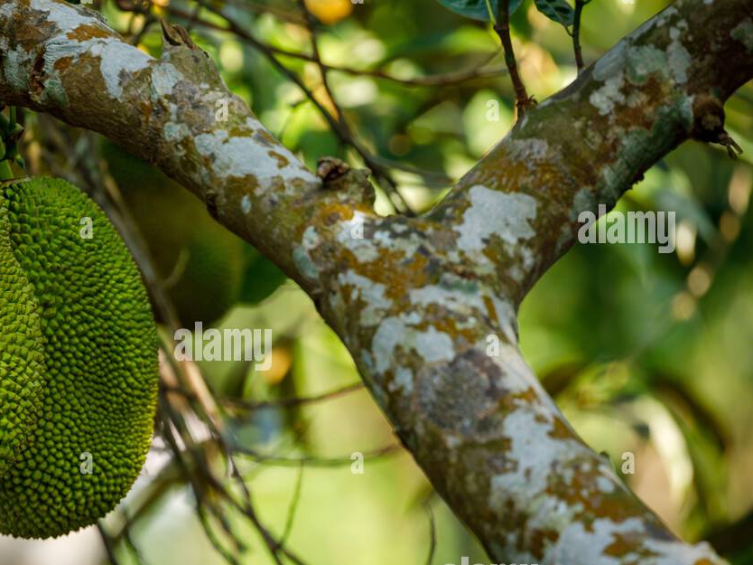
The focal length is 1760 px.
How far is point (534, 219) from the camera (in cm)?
137.7
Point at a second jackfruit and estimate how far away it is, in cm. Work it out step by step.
Pixel: (79, 368)
Opposite edges: (69, 531), (82, 192)
Size in the image = √((82 - 69)² + (531 - 192)²) = 339 px
True size ≈ 31.4 cm
Distance = focal length × true size / size in the image = 1760 × 31.4 / 339 = 163.0 cm
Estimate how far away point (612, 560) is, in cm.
116.5
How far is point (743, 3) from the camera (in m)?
1.40
